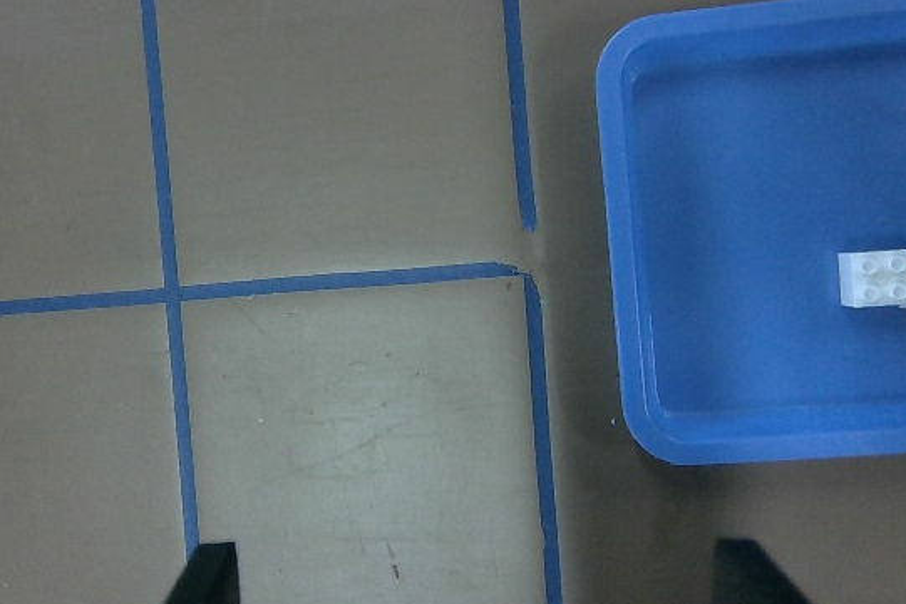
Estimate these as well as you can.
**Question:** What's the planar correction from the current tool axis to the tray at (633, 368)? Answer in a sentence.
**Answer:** Go 112 mm to the right and 34 mm down.

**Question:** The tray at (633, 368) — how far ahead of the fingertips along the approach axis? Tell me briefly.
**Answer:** About 297 mm along the axis.

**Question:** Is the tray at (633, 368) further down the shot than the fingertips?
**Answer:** No.

